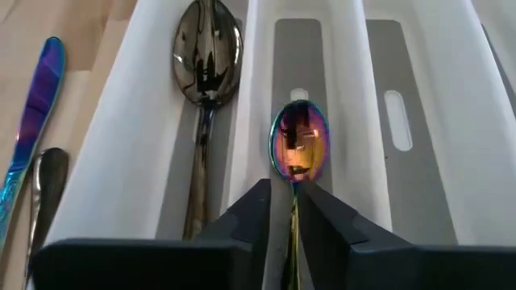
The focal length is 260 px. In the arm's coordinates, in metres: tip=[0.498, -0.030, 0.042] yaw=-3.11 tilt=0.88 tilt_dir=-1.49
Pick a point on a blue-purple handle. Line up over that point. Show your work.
Blue-purple handle: at (34, 113)
Where the gripper would land: (284, 213)
Gap right in the image ≈ -0.163 m
Gap up in the image ≈ 0.068 m
Image right, in the arm's axes = (cos(yaw), sin(yaw)) = (cos(-3.11), sin(-3.11)) = (-1.000, -0.032)
Image up, in the arm's axes = (-sin(yaw), cos(yaw)) = (0.032, -1.000)
Move = gap right × image right + gap up × image up = -0.163 × (-1.000, -0.032) + 0.068 × (0.032, -1.000) = (0.165, -0.063) m
Goal = tip + move = (0.498, -0.030) + (0.165, -0.063) = (0.663, -0.093) m
Length of the move = √(0.165² + (-0.063)²) = 0.177 m
Lined up before the move (within 0.02 m)? 0.177 ≥ 0.02, so no
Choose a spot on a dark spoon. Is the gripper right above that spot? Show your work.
Dark spoon: at (206, 60)
Where the gripper would land: (284, 213)
Gap right in the image ≈ -0.041 m
Gap up in the image ≈ 0.079 m
Image right, in the arm's axes = (cos(yaw), sin(yaw)) = (cos(-3.11), sin(-3.11)) = (-1.000, -0.032)
Image up, in the arm's axes = (-sin(yaw), cos(yaw)) = (0.032, -1.000)
Move = gap right × image right + gap up × image up = -0.041 × (-1.000, -0.032) + 0.079 × (0.032, -1.000) = (0.044, -0.078) m
Goal = tip + move = (0.498, -0.030) + (0.044, -0.078) = (0.542, -0.108) m
Length of the move = √(0.044² + (-0.078)²) = 0.090 m
Lined up (within 0.02 m)? 0.090 ≥ 0.02, so no
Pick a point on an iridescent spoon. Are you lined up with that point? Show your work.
Iridescent spoon: at (300, 151)
Where the gripper would land: (284, 213)
Gap right in the image ≈ 0.010 m
Gap up in the image ≈ 0.028 m
Image right, in the arm's axes = (cos(yaw), sin(yaw)) = (cos(-3.11), sin(-3.11)) = (-1.000, -0.032)
Image up, in the arm's axes = (-sin(yaw), cos(yaw)) = (0.032, -1.000)
Move = gap right × image right + gap up × image up = 0.010 × (-1.000, -0.032) + 0.028 × (0.032, -1.000) = (-0.009, -0.028) m
Goal = tip + move = (0.498, -0.030) + (-0.009, -0.028) = (0.489, -0.058) m
Length of the move = √((-0.009)² + (-0.028)²) = 0.029 m
Lined up (within 0.02 m)? 0.029 ≥ 0.02, so no
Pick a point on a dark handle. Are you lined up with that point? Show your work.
Dark handle: at (48, 174)
Where the gripper would land: (284, 213)
Gap right in the image ≈ -0.136 m
Gap up in the image ≈ 0.024 m
Image right, in the arm's axes = (cos(yaw), sin(yaw)) = (cos(-3.11), sin(-3.11)) = (-1.000, -0.032)
Image up, in the arm's axes = (-sin(yaw), cos(yaw)) = (0.032, -1.000)
Move = gap right × image right + gap up × image up = -0.136 × (-1.000, -0.032) + 0.024 × (0.032, -1.000) = (0.137, -0.020) m
Goal = tip + move = (0.498, -0.030) + (0.137, -0.020) = (0.635, -0.050) m
Length of the move = √(0.137² + (-0.020)²) = 0.138 m
Lined up (within 0.02 m)? 0.138 ≥ 0.02, so no
